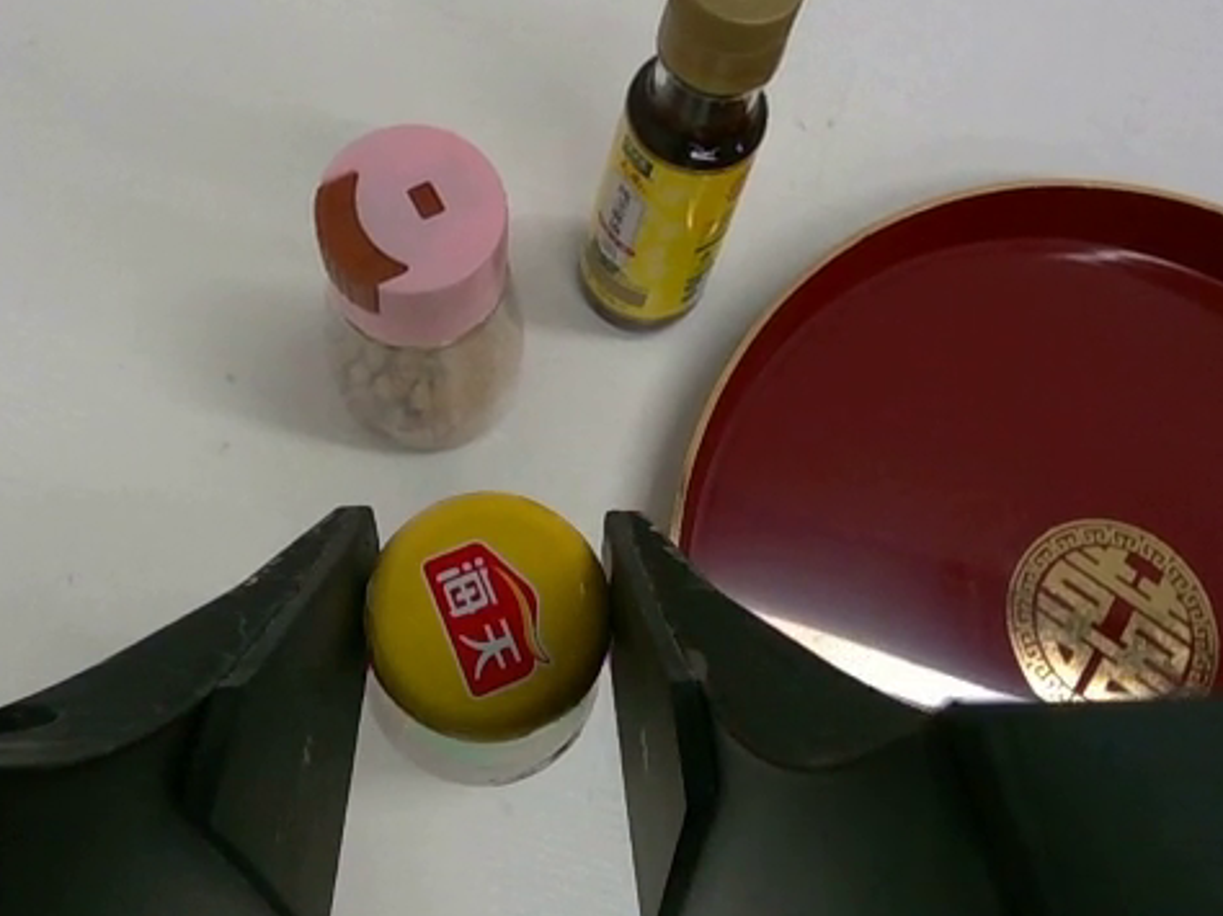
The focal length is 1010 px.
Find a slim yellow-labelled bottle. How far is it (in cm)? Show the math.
Position in the image: (697, 109)
Endpoints: (626, 104), (756, 147)
Size in pixels = √((756 − 626)² + (147 − 104)²) = 137 px
Actual size ≈ 3.5 cm
Distance from the camera = focal length × actual size / size in pixels = 1010 × 3.5 / 137 = 25.8 cm
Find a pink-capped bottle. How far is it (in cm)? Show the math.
Position in the image: (411, 202)
Endpoints: (332, 298), (509, 276)
Size in pixels = √((509 − 332)² + (298 − 276)²) = 178 px
Actual size ≈ 4.5 cm
Distance from the camera = focal length × actual size / size in pixels = 1010 × 4.5 / 178 = 25.5 cm
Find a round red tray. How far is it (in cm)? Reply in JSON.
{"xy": [1035, 447], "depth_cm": 34.2}
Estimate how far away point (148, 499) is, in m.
0.326
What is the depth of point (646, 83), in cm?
25.7
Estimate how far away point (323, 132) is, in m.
0.370
